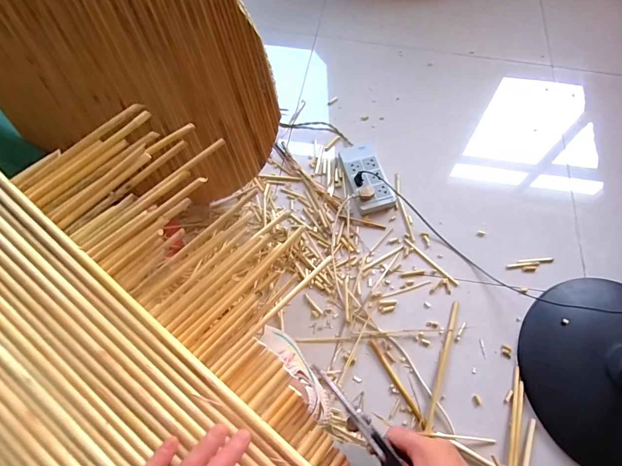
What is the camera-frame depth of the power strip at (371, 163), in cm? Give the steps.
Edge pixels: (352, 146), (379, 211)
Actual span across the view ≈ 19.1 cm
Span in the image = √((379 - 352)² + (211 - 146)²) = 70 px
Focal length ≈ 360 px
Depth = focal length × actual span / span in the image = 360 × 19.1 / 70 = 98.2 cm
